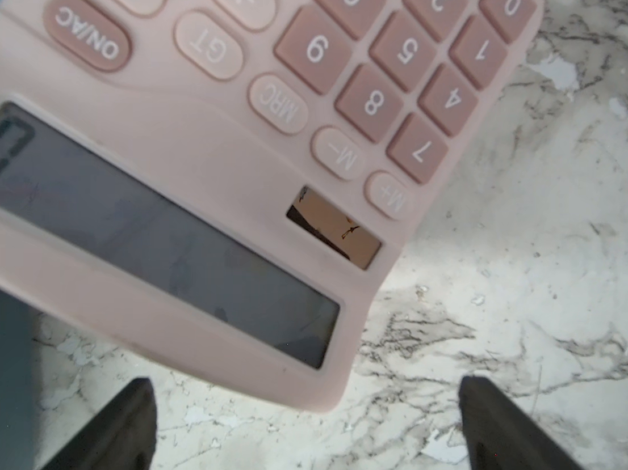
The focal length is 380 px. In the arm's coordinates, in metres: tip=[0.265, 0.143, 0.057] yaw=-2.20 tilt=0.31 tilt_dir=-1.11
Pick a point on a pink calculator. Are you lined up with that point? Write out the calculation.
Pink calculator: at (184, 143)
Where the gripper would land: (301, 404)
Error right in the picture ~ -0.026 m
Error up in the picture ~ 0.060 m
Picture right, in the arm's axes = (cos(yaw), sin(yaw)) = (cos(-2.20), sin(-2.20)) = (-0.589, -0.808)
Picture up, in the arm's axes = (-sin(yaw), cos(yaw)) = (0.808, -0.589)
Move = error right * picture right + error up * picture up = -0.026 * (-0.589, -0.808) + 0.060 * (0.808, -0.589) = (0.064, -0.014) m
Goal = tip + move = (0.265, 0.143) + (0.064, -0.014) = (0.329, 0.129) m
Length of the move = sqrt(0.064**2 + (-0.014)**2) = 0.066 m
Lined up (within 0.02 m)? 0.066 >= 0.02, so no
